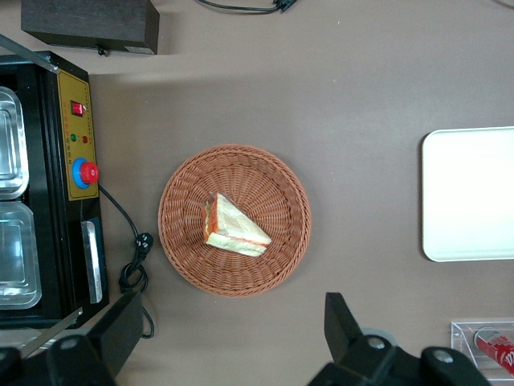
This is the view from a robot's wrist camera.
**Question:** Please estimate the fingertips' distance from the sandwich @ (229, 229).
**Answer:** 36.9cm

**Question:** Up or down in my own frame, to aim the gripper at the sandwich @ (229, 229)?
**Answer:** down

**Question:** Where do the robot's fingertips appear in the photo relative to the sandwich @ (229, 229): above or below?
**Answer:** below

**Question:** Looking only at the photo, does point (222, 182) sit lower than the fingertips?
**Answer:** no

